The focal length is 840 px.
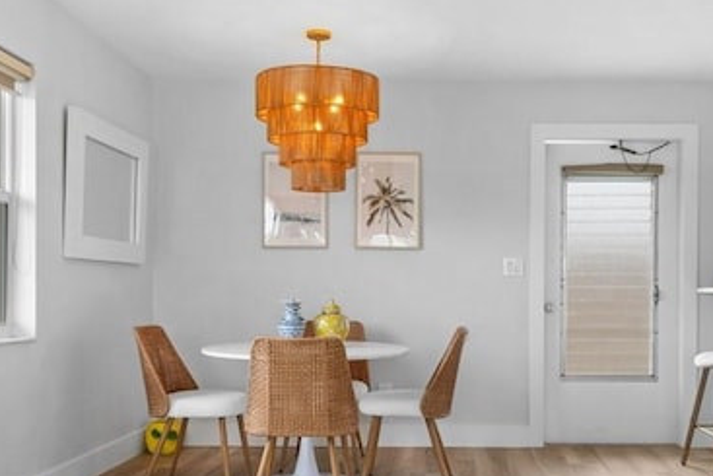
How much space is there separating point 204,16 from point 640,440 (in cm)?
367

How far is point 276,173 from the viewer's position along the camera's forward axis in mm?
5511

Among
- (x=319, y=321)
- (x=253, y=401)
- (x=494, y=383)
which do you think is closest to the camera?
(x=253, y=401)

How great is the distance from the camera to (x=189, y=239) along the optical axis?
5.54 meters

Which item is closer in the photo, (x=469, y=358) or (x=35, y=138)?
(x=35, y=138)

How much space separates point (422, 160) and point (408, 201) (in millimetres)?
280

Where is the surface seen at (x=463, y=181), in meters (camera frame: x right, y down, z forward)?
(0.69, -0.36, 5.41)

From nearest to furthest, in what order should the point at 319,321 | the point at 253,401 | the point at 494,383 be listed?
the point at 253,401, the point at 319,321, the point at 494,383

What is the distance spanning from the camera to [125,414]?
4.97m

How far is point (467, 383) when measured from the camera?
210 inches

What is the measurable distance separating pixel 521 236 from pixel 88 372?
106 inches

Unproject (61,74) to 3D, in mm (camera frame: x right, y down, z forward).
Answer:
(-1423, -785, 4278)

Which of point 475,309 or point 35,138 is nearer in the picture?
point 35,138

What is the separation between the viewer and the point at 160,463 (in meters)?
4.88

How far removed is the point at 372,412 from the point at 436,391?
33cm

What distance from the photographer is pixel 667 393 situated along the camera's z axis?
5.29 m

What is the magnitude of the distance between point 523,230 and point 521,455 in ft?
4.67

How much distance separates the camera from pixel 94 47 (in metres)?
4.69

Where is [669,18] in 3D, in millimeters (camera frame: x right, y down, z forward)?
(1548, -1085, 4126)

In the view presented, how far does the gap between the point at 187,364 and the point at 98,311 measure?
103 centimetres

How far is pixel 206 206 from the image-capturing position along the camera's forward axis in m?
5.55

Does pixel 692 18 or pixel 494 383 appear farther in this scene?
pixel 494 383

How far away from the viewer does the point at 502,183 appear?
538 centimetres
